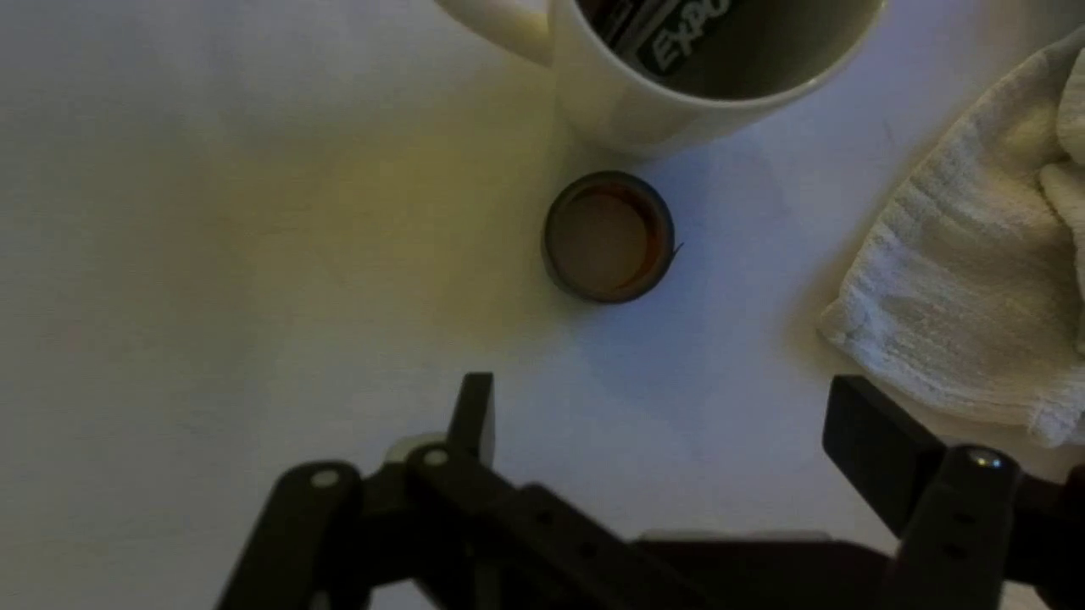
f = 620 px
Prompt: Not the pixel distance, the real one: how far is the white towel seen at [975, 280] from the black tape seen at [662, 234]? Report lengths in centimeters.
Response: 13.5 cm

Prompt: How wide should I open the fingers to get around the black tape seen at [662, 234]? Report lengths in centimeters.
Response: 4.7 cm

